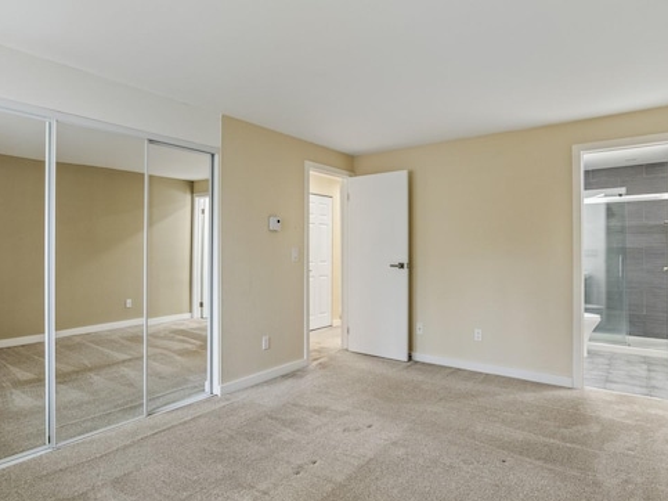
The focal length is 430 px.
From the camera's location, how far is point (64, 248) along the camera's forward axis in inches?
111

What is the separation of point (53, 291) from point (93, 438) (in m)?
1.02

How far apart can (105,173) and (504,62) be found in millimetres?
2797

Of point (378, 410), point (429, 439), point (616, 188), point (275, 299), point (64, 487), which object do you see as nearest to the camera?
point (64, 487)

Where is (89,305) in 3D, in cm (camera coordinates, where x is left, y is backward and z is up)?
(171, -297, -38)

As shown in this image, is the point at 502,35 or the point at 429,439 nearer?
the point at 502,35

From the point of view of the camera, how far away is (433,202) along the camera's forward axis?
4.81 meters

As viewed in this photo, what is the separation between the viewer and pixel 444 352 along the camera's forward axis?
472 cm

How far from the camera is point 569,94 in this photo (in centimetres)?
327

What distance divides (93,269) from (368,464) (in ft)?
7.34

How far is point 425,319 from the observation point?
4862 mm

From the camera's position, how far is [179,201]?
3.53 m

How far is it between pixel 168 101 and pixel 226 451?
2593 millimetres

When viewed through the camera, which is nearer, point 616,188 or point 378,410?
point 378,410

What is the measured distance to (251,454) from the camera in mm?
2641

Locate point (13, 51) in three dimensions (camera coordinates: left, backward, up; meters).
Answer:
(1.89, -2.51, 1.17)

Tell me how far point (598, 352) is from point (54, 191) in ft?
19.8

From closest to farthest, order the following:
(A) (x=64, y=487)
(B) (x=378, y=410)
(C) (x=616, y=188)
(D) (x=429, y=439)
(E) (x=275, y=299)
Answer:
(A) (x=64, y=487), (D) (x=429, y=439), (B) (x=378, y=410), (E) (x=275, y=299), (C) (x=616, y=188)

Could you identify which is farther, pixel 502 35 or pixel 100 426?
pixel 100 426

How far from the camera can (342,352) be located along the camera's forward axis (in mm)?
5262

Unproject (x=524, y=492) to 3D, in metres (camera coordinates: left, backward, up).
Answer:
(-0.99, -2.25, -1.25)

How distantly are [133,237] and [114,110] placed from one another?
3.00 ft

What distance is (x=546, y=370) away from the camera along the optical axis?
411cm
